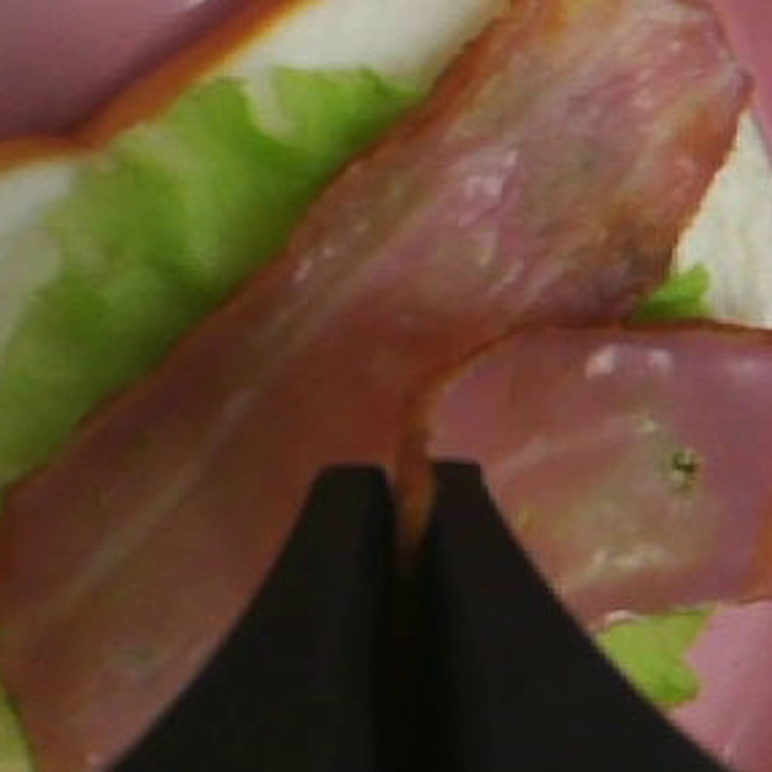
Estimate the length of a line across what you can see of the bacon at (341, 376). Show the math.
Real size ~ 12.8 cm
Edge pixels: (17, 704), (707, 8)
Apparent size = sqrt((707 - 17)**2 + (704 - 8)**2) = 980 px
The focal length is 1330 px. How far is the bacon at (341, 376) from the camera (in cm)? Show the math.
Distance = focal length * real size / apparent size = 1330 * 12.8 / 980 = 17.4 cm
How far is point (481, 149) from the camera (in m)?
0.171
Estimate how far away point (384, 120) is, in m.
0.168
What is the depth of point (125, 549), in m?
0.143
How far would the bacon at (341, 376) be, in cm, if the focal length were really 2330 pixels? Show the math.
Distance = focal length * real size / apparent size = 2330 * 12.8 / 980 = 30.4 cm
